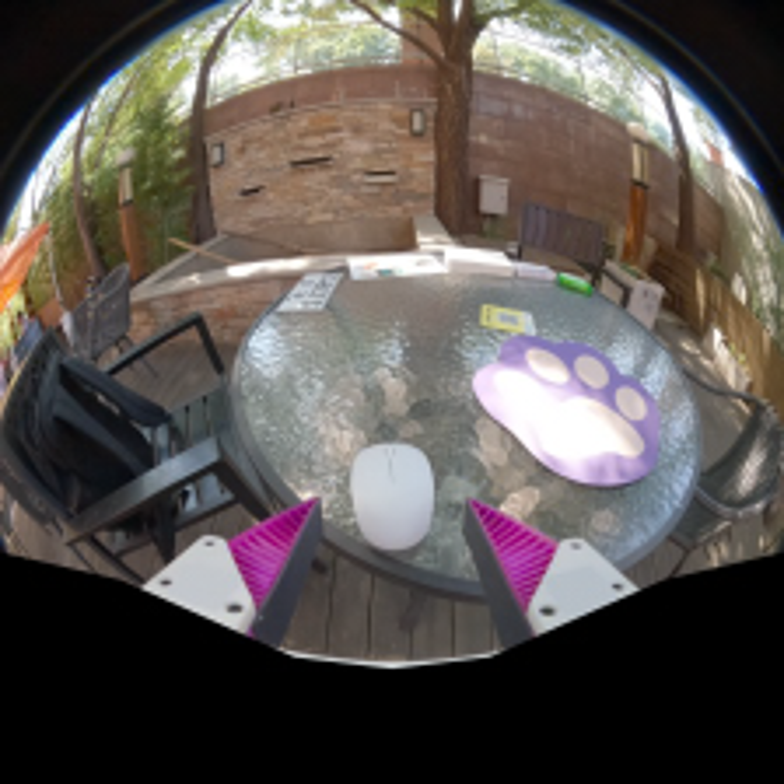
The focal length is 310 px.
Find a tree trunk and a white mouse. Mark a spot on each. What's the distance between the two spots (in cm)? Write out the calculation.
Tree trunk: pixel (201, 222), depth ≈ 276.8 cm
White mouse: pixel (393, 495), depth ≈ 20.5 cm
Gap in the image plane ≈ 319.4 cm
Depth gap = 276.8 - 20.5 = 256.3 cm
Total distance = √(gap in the image plane² + depth gap²) = √(319.4² + 256.3²) = 409.5 cm
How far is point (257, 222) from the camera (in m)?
2.914
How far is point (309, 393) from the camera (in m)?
0.340
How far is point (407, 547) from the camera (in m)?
0.197
